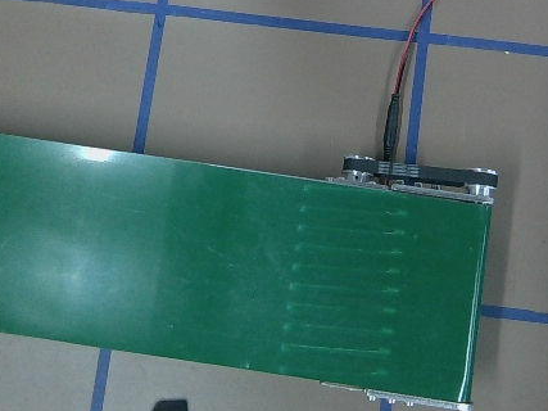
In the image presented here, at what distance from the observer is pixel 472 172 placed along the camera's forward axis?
1.439ft

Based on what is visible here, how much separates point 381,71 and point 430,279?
0.648ft

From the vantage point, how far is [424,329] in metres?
0.431

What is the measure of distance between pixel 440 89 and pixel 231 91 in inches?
7.36

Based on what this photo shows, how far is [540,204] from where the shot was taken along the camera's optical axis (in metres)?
0.501

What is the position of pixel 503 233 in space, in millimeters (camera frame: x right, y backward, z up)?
(199, -502, -24)

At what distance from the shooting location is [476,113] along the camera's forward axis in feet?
1.680

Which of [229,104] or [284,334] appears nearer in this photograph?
[284,334]

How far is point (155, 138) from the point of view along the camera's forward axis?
0.535m

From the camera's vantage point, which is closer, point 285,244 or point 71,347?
point 285,244

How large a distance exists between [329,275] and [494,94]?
0.227 metres

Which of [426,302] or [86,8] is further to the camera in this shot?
[86,8]

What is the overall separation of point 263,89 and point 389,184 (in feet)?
0.486

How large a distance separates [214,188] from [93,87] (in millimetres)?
172

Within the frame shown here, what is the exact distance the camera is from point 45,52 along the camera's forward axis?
550mm

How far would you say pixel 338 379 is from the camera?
43.5cm

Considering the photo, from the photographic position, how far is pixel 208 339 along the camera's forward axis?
44.7 cm

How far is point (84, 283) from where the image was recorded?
46.0cm

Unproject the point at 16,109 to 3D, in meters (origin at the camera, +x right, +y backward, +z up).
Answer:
(-0.229, -0.548, 0.086)

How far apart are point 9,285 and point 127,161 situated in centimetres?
12.7

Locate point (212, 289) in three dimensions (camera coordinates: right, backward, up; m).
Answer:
(-0.046, -0.451, -0.063)
